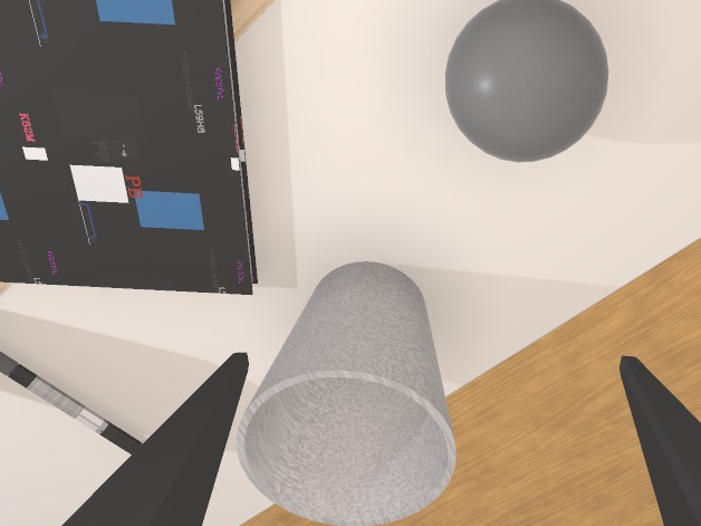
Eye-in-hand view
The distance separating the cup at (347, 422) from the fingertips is fifteen centimetres.
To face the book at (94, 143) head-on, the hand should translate fourteen centimetres to the left and one centimetre up.
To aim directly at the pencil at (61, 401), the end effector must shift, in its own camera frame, down.
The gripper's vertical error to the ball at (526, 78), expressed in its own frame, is five centimetres up.
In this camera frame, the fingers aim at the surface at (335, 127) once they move up.
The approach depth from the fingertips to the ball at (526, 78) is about eight centimetres.
